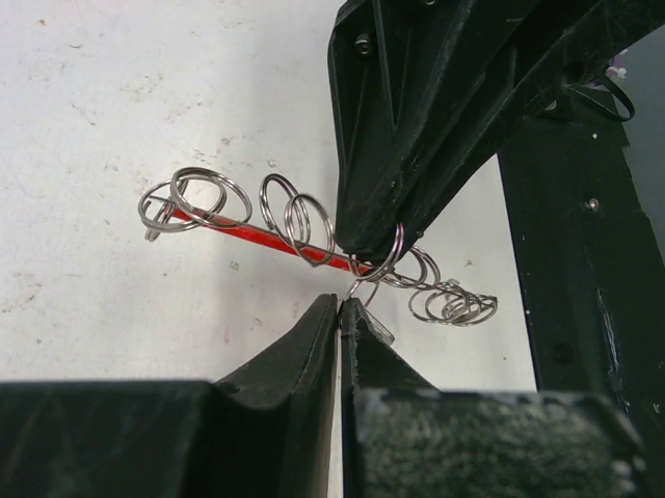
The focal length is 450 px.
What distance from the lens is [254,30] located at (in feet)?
1.163

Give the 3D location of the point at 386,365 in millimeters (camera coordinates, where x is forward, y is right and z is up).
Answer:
(87, 10, -23)

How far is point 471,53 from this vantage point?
4.54 inches

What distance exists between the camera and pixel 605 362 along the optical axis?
0.969 ft

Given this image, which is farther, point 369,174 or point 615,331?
point 615,331

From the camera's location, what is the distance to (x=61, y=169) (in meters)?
0.276

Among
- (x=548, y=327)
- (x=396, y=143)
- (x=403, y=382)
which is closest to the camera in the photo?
(x=403, y=382)

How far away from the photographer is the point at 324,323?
11.5 cm

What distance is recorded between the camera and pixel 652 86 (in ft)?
1.437

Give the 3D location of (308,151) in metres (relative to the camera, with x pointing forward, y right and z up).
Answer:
(0.318, -0.017, 0.068)

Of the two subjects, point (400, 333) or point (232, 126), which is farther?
point (232, 126)

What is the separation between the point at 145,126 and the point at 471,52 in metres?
0.244

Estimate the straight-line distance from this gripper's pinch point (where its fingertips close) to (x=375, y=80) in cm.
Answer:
7.6

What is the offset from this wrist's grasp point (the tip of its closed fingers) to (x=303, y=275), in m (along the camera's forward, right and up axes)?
(0.130, -0.020, 0.002)

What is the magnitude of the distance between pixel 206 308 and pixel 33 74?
194 millimetres

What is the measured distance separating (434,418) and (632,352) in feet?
1.132

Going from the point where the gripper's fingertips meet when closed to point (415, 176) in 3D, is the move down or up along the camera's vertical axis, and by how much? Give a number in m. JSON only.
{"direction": "up", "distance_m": 0.040}

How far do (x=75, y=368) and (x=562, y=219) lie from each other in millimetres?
338

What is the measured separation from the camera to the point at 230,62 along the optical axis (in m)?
0.336

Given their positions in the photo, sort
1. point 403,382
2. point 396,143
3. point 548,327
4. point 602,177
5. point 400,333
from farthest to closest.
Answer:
1. point 602,177
2. point 548,327
3. point 400,333
4. point 396,143
5. point 403,382

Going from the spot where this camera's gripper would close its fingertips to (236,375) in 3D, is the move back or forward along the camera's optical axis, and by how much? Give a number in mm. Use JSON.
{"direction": "back", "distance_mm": 64}

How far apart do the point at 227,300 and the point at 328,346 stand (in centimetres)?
16.2

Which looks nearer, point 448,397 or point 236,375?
point 448,397

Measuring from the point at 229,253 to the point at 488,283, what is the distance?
0.173m

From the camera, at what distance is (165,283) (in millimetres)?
260

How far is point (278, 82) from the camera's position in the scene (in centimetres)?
33.8

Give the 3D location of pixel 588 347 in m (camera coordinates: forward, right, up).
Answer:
(0.298, 0.176, -0.068)
